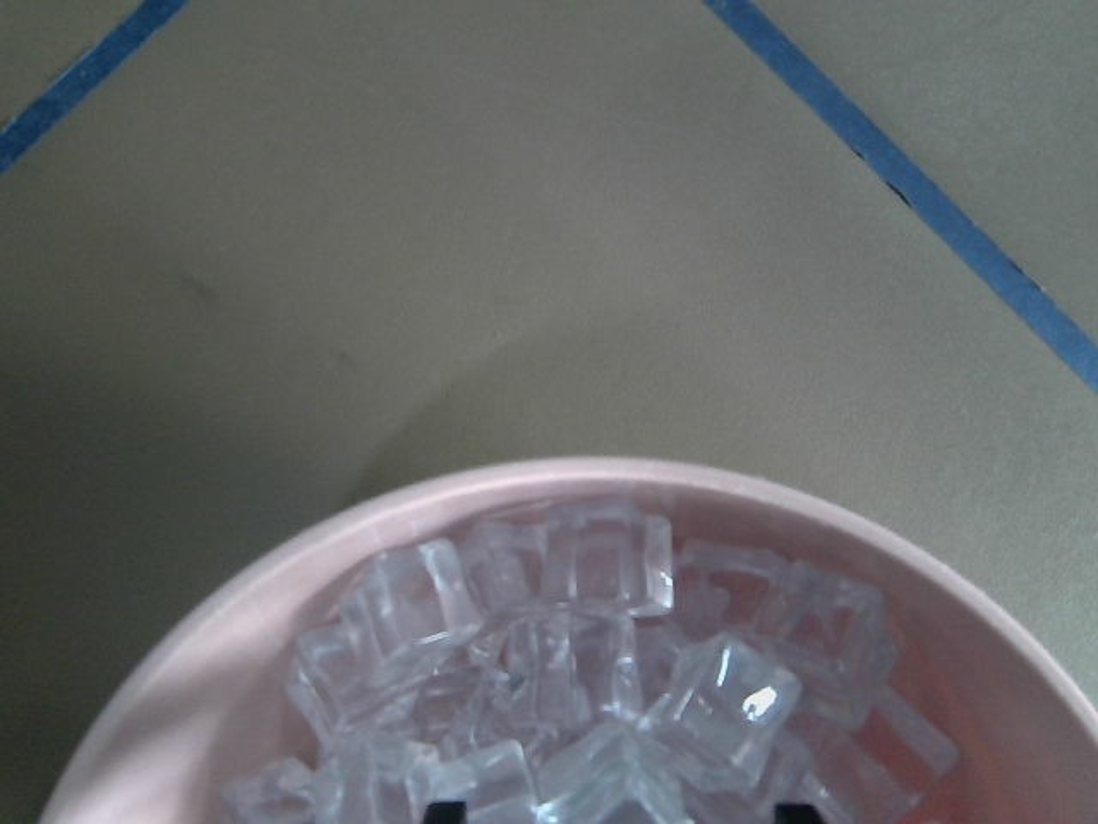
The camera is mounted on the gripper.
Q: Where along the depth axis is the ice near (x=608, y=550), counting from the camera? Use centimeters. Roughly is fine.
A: 17
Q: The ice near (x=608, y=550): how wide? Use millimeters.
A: 28
